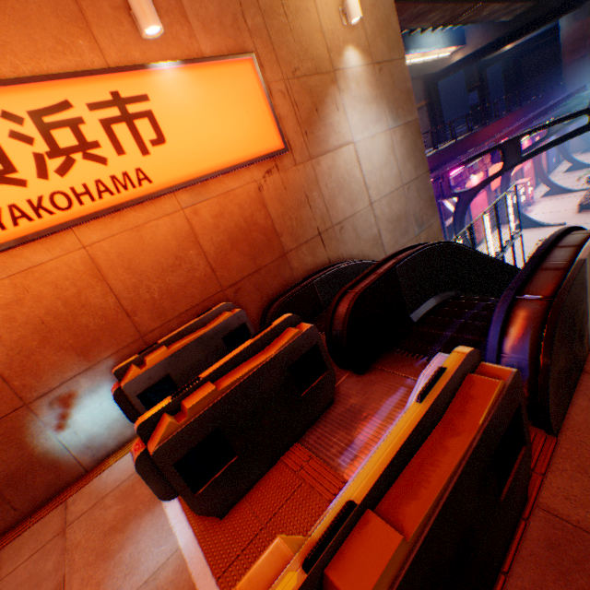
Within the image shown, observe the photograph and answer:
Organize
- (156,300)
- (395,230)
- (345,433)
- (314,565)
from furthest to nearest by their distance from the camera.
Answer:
(395,230) > (156,300) > (345,433) > (314,565)

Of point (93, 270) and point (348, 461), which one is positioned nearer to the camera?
point (348, 461)

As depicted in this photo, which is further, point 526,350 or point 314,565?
point 526,350

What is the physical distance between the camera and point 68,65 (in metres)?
3.82

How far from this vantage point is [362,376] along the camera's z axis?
3.82 meters

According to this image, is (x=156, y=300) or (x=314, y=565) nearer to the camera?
(x=314, y=565)

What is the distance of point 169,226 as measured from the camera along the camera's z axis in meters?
4.66

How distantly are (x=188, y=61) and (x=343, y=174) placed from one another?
3705 millimetres

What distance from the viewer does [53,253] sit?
3.84 metres

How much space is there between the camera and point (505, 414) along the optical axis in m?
1.73

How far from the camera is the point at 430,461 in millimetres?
1465

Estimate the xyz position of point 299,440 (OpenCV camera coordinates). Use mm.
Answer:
(47, 1628, 3309)

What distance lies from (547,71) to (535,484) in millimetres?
67003

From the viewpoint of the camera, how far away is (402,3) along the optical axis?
13.3 m

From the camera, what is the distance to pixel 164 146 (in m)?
4.38

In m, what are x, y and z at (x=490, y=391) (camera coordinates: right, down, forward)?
(1.12, 0.55, 1.68)

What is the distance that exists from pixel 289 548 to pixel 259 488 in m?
1.88

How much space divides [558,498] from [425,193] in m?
8.54

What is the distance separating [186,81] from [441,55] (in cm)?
3289

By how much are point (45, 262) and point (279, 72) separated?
5.21m

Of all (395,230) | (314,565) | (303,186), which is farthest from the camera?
(395,230)

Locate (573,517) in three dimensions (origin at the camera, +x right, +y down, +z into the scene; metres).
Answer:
(1.80, 1.44, 1.91)

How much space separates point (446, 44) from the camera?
25.7 meters
